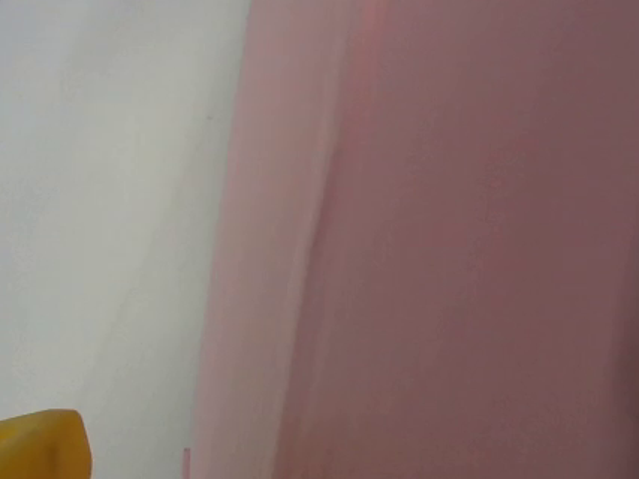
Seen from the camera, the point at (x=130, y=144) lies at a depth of 34.9 centimetres.
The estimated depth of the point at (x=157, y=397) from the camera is 28.5 centimetres.
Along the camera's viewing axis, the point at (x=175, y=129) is 33.3 centimetres out.
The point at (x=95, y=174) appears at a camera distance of 35.7 centimetres.
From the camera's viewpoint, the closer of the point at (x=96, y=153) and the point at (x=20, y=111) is the point at (x=96, y=153).
